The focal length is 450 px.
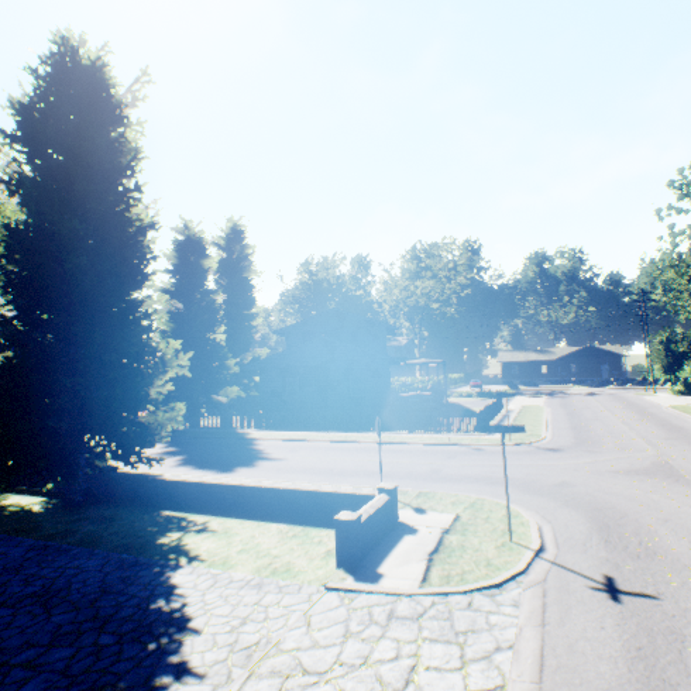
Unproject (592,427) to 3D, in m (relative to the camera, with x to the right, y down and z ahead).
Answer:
(14.73, 4.80, 26.86)

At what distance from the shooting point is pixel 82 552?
11133mm

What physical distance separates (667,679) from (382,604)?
156 inches

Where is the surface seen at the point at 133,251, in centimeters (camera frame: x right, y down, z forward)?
(-687, -309, 1466)

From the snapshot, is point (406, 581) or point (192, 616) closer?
point (192, 616)

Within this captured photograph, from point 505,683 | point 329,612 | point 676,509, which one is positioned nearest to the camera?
point 505,683

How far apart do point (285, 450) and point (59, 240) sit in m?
14.0

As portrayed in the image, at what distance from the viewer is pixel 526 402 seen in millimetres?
44951

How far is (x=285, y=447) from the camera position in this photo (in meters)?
24.5

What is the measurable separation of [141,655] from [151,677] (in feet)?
2.05

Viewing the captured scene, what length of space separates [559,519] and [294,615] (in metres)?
7.28

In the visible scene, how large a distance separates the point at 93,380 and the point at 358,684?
12.9 m

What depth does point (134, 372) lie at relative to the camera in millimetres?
15251

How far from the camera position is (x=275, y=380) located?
3586cm

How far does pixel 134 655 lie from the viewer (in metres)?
7.04

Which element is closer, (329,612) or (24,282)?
(329,612)

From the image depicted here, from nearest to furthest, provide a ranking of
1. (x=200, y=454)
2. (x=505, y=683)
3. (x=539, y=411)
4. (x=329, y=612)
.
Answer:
(x=505, y=683)
(x=329, y=612)
(x=200, y=454)
(x=539, y=411)

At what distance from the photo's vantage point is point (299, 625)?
7553 mm

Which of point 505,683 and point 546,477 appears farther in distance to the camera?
point 546,477

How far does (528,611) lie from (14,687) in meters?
7.31

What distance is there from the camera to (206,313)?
34966mm

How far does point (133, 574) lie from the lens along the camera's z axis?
9.76m

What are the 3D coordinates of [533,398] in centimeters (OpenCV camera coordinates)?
(2098, 570, 5020)
